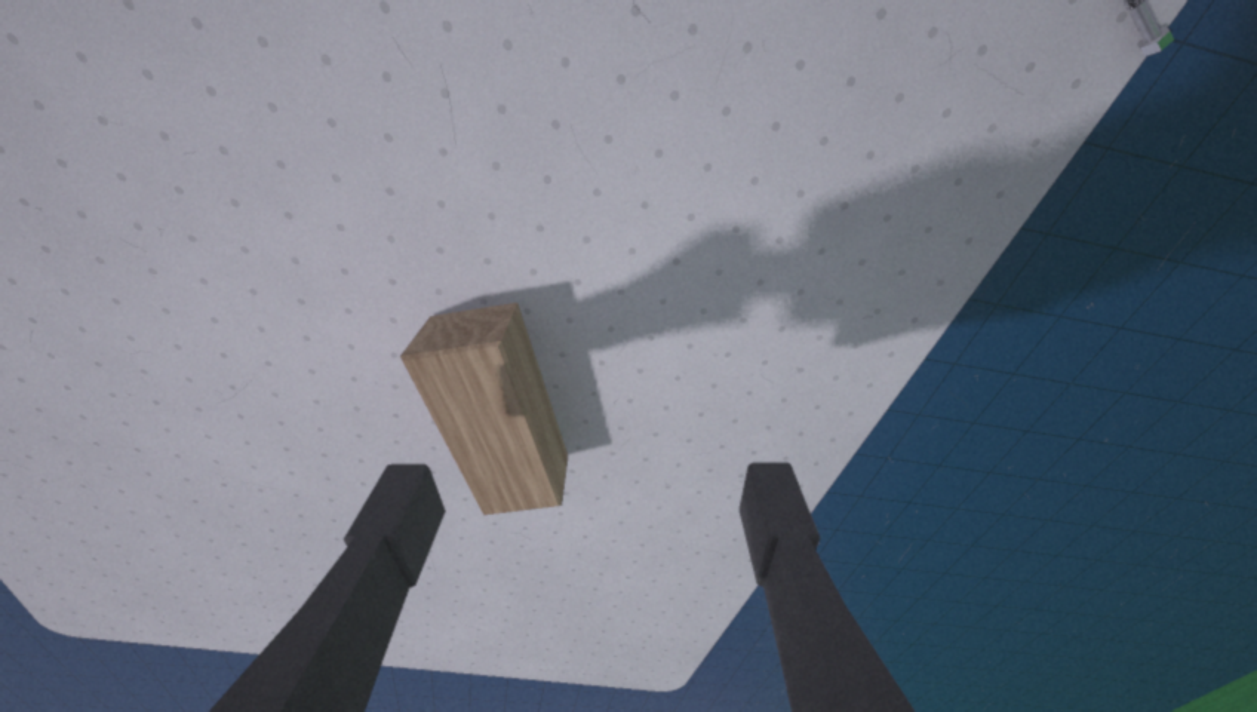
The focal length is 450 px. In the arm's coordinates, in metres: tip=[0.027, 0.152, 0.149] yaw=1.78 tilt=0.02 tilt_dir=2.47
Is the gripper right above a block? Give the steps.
Block: at (491, 407)
Going straight down, the gripper lands at: (599, 362)
Offset right in the image ≈ -0.031 m
Offset up in the image ≈ 0.002 m
Image right, in the arm's axes = (cos(yaw), sin(yaw)) = (cos(1.78), sin(1.78)) = (-0.208, 0.978)
Image up, in the arm's axes = (-sin(yaw), cos(yaw)) = (-0.978, -0.208)
Move = offset right × image right + offset up × image up = -0.031 × (-0.208, 0.978) + 0.002 × (-0.978, -0.208) = (0.004, -0.031) m
New position = tip + move = (0.027, 0.152) + (0.004, -0.031) = (0.031, 0.121) m
Length of the move = √(0.004² + (-0.031)²) = 0.031 m
Lined up (within 0.02 m)? 0.031 ≥ 0.02, so no
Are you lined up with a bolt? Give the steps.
Bolt: at (1148, 27)
Going straight down, the gripper lands at: (599, 362)
Offset right in the image ≈ 0.130 m
Offset up in the image ≈ 0.092 m
Image right, in the arm's axes = (cos(yaw), sin(yaw)) = (cos(1.78), sin(1.78)) = (-0.208, 0.978)
Image up, in the arm's axes = (-sin(yaw), cos(yaw)) = (-0.978, -0.208)
Move = offset right × image right + offset up × image up = 0.130 × (-0.208, 0.978) + 0.092 × (-0.978, -0.208) = (-0.117, 0.108) m
New position = tip + move = (0.027, 0.152) + (-0.117, 0.108) = (-0.090, 0.260) m
Length of the move = √((-0.117)² + 0.108²) = 0.159 m
Lined up (within 0.02 m)? 0.159 ≥ 0.02, so no
